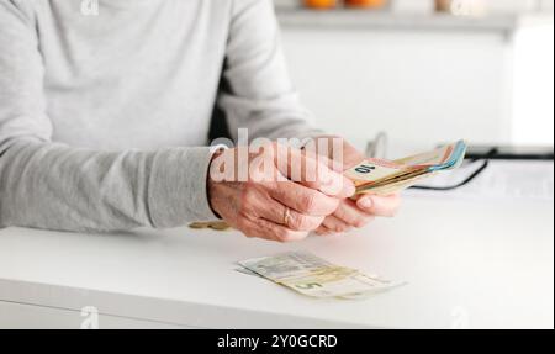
The distance of the ribbed sleeve cuff at (x=180, y=186) from pixel (x=170, y=204) is about 0.02 m.
Between the ribbed sleeve cuff at (x=180, y=186) and pixel (x=253, y=125), the one more in the foreground is the ribbed sleeve cuff at (x=180, y=186).
The distance between the lens and pixel (x=128, y=189) is 1.26 m.
The distance between the lens and pixel (x=170, y=204) is 1.24 m.
